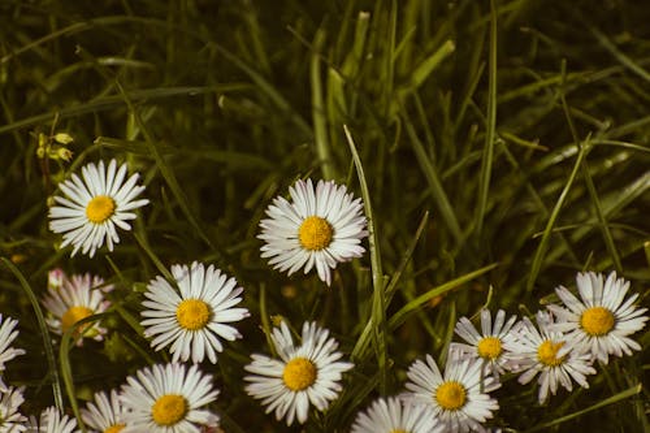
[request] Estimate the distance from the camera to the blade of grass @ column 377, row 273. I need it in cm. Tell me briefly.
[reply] Looks like 26.0 cm.
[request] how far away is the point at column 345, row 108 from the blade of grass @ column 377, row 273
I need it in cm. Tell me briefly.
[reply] Straight line: 8.8 cm.
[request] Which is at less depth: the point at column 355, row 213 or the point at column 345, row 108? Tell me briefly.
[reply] Pretty sure it's the point at column 355, row 213.
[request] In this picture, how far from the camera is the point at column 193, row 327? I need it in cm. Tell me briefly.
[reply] The depth is 26.5 cm.
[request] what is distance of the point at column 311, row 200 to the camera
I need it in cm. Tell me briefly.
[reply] Roughly 27.6 cm.
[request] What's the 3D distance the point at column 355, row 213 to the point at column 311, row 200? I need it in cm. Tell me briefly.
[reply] It comes to 1.5 cm.
